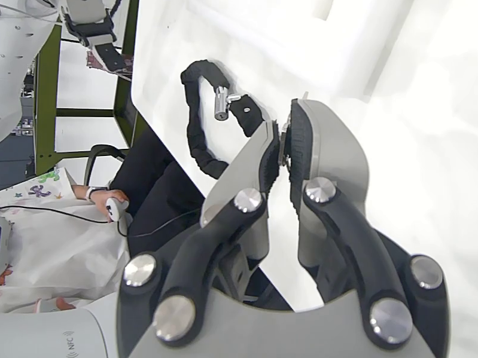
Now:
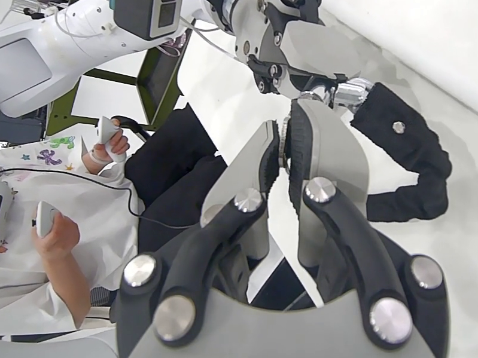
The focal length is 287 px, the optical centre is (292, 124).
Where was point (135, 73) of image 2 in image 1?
[110, 106]
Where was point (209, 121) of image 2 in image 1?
[156, 126]
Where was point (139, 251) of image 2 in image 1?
[132, 255]
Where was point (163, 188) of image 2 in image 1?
[145, 195]
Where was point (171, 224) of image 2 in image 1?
[152, 226]
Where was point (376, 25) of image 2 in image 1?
[220, 16]
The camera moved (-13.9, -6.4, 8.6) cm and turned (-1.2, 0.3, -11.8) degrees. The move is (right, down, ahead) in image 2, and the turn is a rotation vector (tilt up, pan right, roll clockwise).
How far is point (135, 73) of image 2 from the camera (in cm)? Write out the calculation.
Match in image 1: (110, 106)
Lens distortion: small
Corrected for the turn = (110, 106) rotated by (1.2, -0.3, 11.8) degrees = (116, 63)
Shift in x = 116 - 135 = -19 px
Pixels from centre = 116 - 292 = -176 px
Depth = (focal length * move right - pixels from centre * move ahead) / shift = (287 * (-13.9) - (-176) * 8.6) / (-19) = (-3989.3 - (-1513.6)) / (-19) = -2475.7 / (-19) = 130.3 cm
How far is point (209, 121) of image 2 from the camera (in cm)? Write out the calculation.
Match in image 1: (156, 126)
Lens distortion: small
Corrected for the turn = (156, 126) rotated by (1.2, -0.3, 11.8) degrees = (157, 92)
Shift in x = 157 - 209 = -52 px
Pixels from centre = 157 - 292 = -135 px
Depth = (focal length * move right - pixels from centre * move ahead) / shift = (287 * (-13.9) - (-135) * 8.6) / (-52) = (-3989.3 - (-1161)) / (-52) = -2828.3 / (-52) = 54.4 cm
